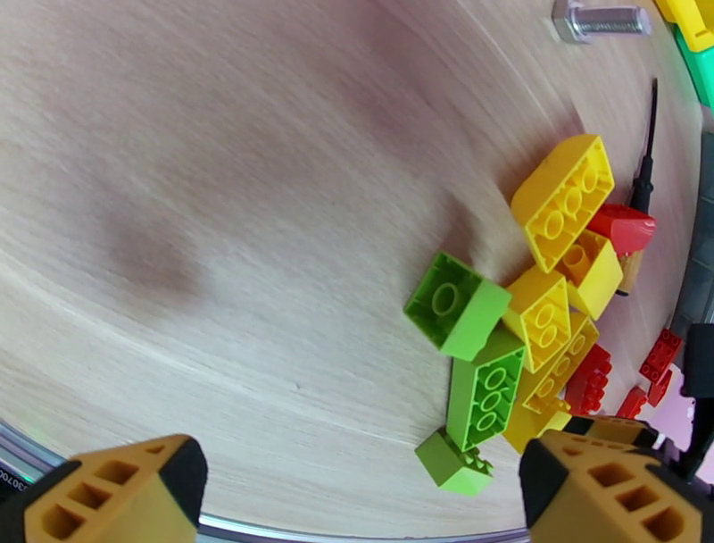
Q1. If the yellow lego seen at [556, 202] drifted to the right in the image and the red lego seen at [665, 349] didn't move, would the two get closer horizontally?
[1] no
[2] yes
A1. [2] yes

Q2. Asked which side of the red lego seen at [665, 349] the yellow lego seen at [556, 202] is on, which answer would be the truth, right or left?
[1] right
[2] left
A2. [2] left

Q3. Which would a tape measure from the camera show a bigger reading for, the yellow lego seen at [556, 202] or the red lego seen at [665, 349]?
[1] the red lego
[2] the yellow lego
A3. [1] the red lego

